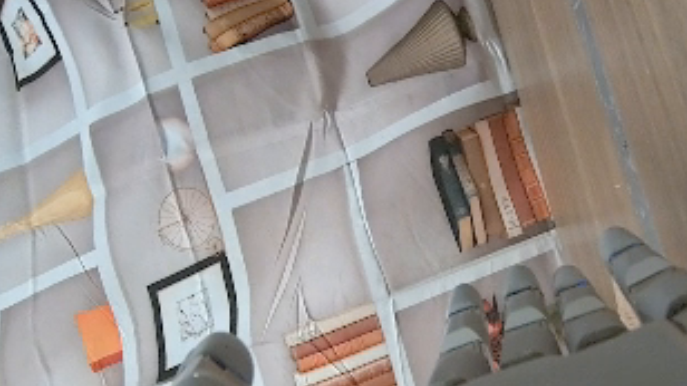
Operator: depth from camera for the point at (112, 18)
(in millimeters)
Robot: approximately 679 millimeters
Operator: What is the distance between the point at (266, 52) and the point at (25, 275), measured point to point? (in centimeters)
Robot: approximately 37.0 centimeters
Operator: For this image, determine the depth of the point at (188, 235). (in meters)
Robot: approximately 0.611 meters
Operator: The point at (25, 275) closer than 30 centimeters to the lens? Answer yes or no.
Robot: no
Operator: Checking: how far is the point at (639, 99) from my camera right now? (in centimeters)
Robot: approximately 21.1 centimeters
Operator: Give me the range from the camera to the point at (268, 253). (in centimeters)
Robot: approximately 58.4 centimeters
